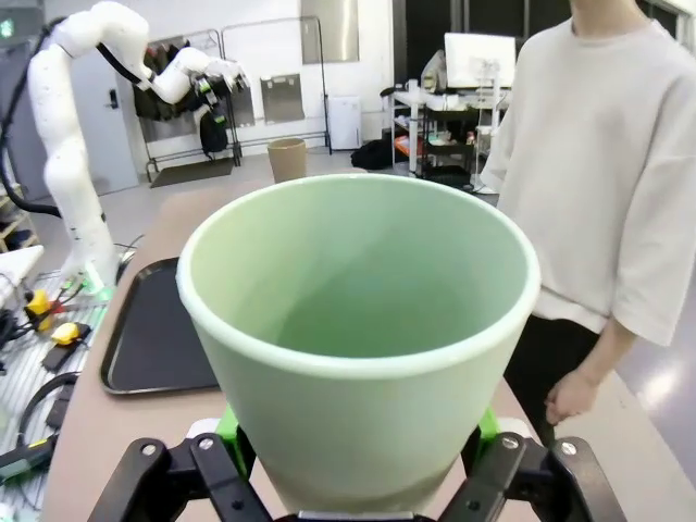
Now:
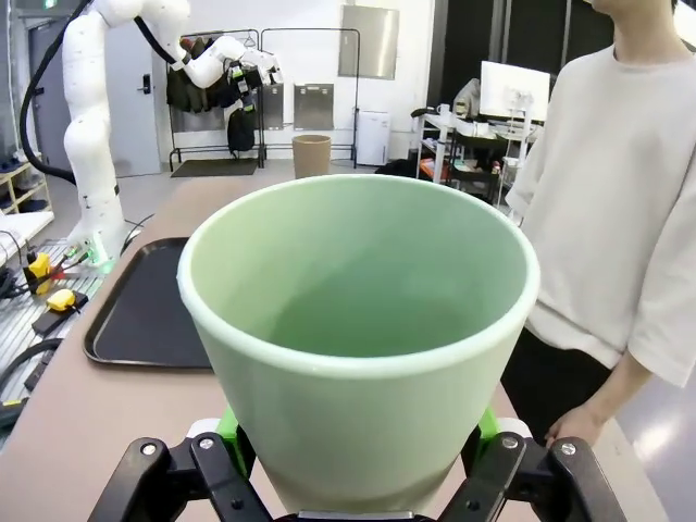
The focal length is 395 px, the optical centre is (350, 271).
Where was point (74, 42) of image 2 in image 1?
[39, 79]
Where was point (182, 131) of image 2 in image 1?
[154, 140]
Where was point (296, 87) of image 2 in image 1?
[262, 82]
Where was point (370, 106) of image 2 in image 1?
[338, 90]
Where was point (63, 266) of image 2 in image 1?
[61, 300]
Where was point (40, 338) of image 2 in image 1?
[52, 375]
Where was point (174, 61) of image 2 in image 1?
[140, 80]
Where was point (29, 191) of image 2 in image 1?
[13, 224]
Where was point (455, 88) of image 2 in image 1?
[421, 62]
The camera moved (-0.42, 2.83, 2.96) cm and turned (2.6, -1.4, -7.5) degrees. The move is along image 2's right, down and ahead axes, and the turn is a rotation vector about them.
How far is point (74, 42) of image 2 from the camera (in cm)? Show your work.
Match in image 1: (39, 79)
Lens distortion: too large to triangulate
Depth by eye: about 61.6 cm
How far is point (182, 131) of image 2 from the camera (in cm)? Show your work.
Match in image 1: (154, 140)
Lens distortion: too large to triangulate
Depth by eye: about 389.1 cm
